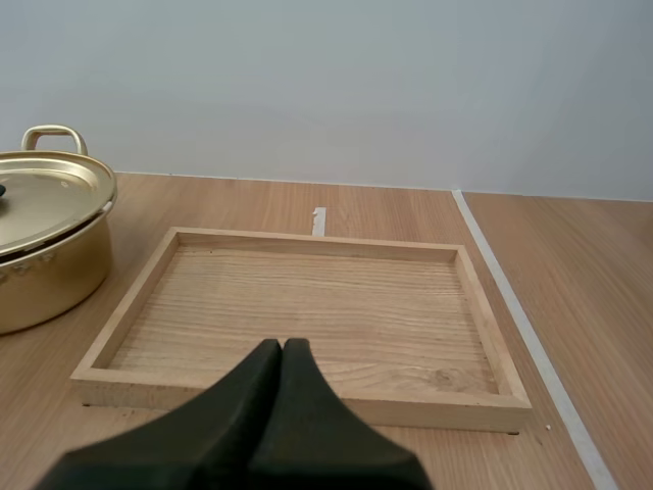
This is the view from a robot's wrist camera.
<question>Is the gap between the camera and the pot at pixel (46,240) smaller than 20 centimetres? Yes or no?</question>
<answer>no</answer>
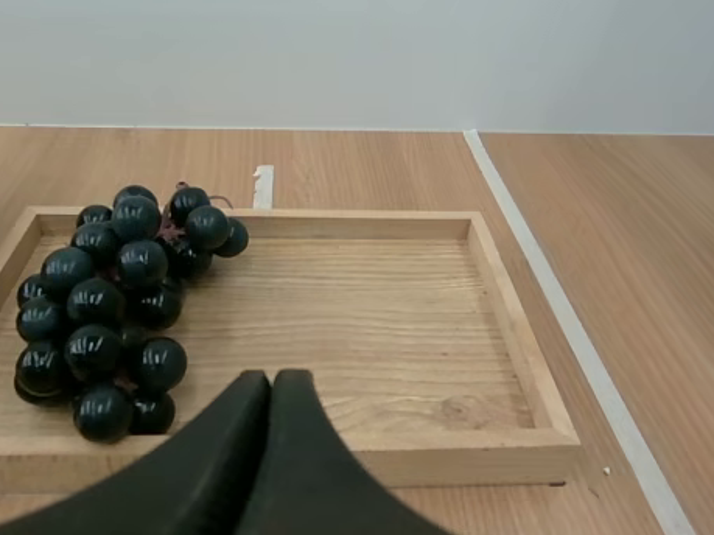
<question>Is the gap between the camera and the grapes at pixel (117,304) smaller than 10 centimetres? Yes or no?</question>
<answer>no</answer>
